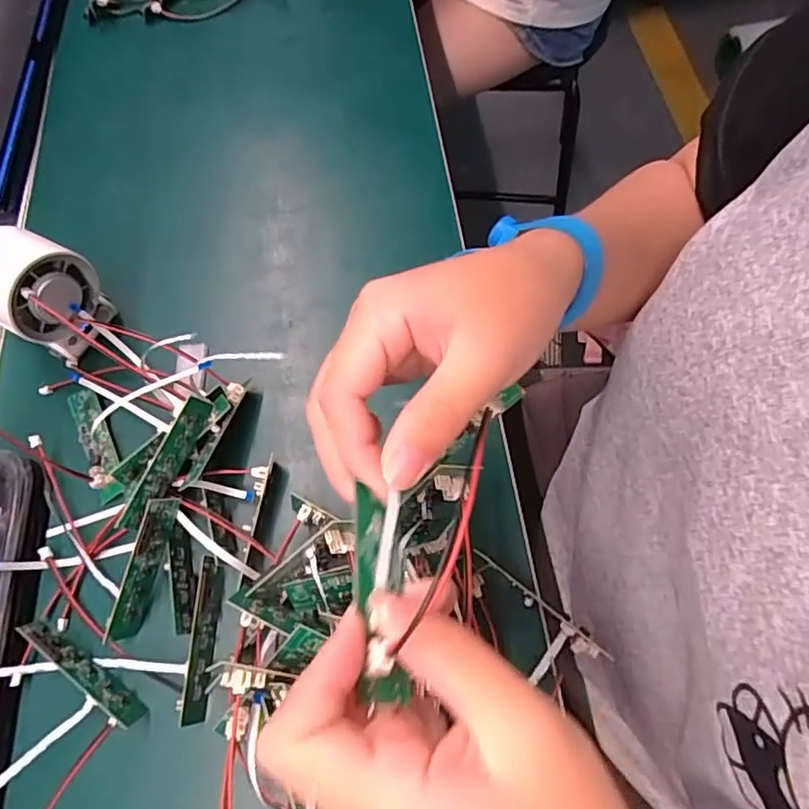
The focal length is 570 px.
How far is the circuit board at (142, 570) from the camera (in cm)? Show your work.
Edges: (166, 498), (121, 640)
Actual size ≈ 8.4 cm
Size in pixels = √((166 - 121)² + (640 - 498)²) = 149 px
Distance = focal length × actual size / size in pixels = 570 × 8.4 / 149 = 32.1 cm
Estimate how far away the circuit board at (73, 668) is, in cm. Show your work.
Edges: (32, 622), (138, 720)
Actual size ≈ 7.9 cm
Size in pixels = √((138 - 32)² + (720 - 622)²) = 144 px
Distance = focal length × actual size / size in pixels = 570 × 7.9 / 144 = 31.3 cm
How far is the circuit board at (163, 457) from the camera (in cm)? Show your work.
Edges: (205, 399), (126, 529)
Actual size ≈ 8.9 cm
Size in pixels = √((205 - 126)² + (529 - 399)²) = 152 px
Distance = focal length × actual size / size in pixels = 570 × 8.9 / 152 = 33.4 cm
